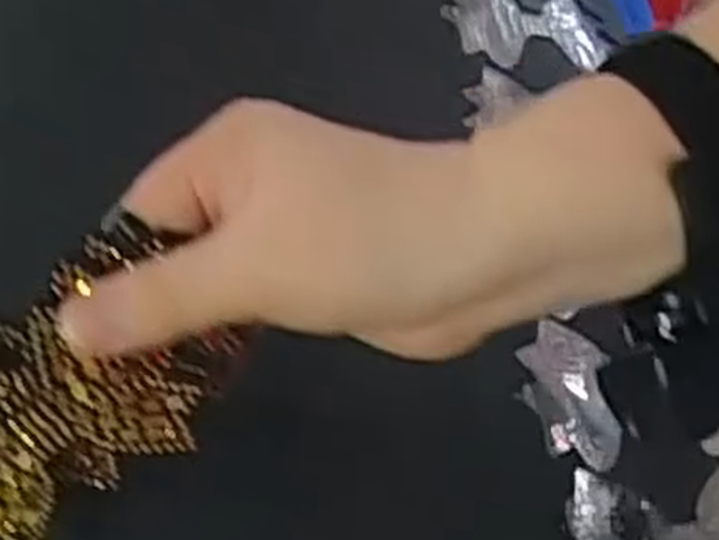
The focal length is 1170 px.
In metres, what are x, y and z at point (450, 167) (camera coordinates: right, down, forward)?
(0.023, -0.026, 0.299)

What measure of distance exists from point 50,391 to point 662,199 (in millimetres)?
167

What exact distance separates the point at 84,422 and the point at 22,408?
0.017m

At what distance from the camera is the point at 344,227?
0.290 m

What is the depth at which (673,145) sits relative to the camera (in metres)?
0.294

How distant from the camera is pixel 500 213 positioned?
29.4cm

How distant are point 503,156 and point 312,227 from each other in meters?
0.053

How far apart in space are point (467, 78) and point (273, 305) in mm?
232

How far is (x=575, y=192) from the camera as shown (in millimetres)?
292

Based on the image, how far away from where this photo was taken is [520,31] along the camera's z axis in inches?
20.63

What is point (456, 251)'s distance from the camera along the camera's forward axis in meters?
0.294

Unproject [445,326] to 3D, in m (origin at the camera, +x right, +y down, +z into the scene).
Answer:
(0.023, 0.015, 0.307)

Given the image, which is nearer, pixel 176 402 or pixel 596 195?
pixel 596 195

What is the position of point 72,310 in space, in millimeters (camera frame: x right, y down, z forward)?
(-73, 10, 301)

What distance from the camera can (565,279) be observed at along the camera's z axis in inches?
11.99

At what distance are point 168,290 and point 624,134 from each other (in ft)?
0.399

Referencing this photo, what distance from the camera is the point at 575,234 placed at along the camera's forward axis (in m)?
0.297

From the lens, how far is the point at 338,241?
29.0 cm

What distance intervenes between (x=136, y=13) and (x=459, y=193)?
28.4 centimetres

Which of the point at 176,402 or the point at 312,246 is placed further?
the point at 176,402
